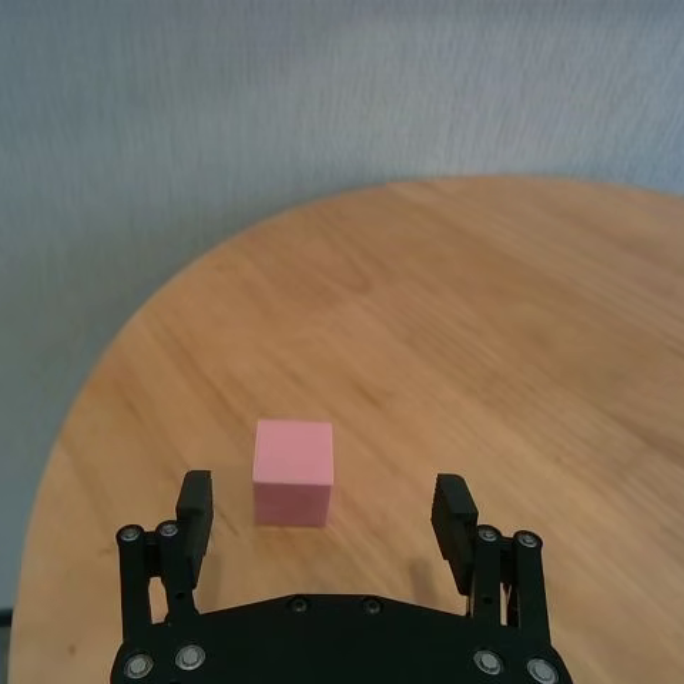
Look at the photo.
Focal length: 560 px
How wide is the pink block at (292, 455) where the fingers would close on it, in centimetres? Roughly 3.0 centimetres.
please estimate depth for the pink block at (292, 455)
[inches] Looks like 8.5 inches.
